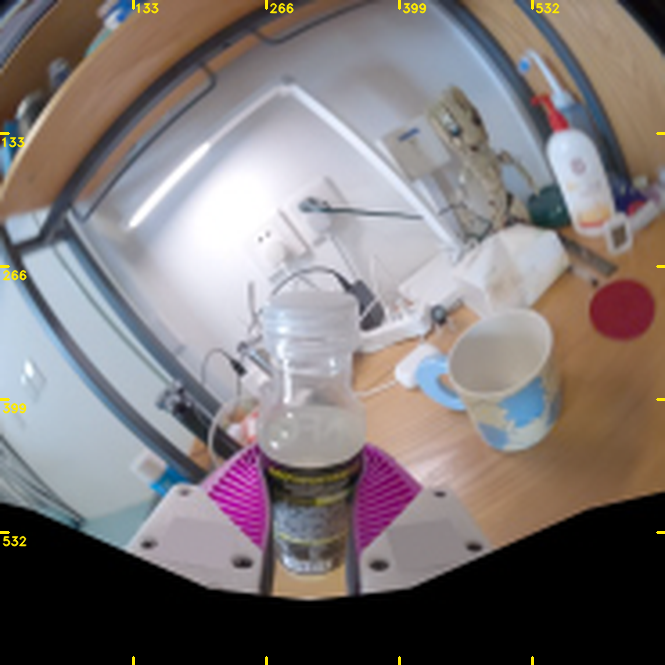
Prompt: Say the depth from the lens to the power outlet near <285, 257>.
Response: 679 mm

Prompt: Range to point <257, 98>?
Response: 517 mm

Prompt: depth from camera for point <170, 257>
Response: 651 mm

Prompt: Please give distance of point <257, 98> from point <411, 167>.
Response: 369 mm

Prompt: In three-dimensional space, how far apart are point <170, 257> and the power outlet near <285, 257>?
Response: 276 mm

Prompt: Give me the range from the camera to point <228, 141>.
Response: 558 mm

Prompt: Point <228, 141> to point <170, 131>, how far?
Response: 144 mm

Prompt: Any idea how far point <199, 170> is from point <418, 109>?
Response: 510 mm

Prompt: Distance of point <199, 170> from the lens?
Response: 578 mm

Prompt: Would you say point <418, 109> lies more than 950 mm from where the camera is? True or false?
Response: false

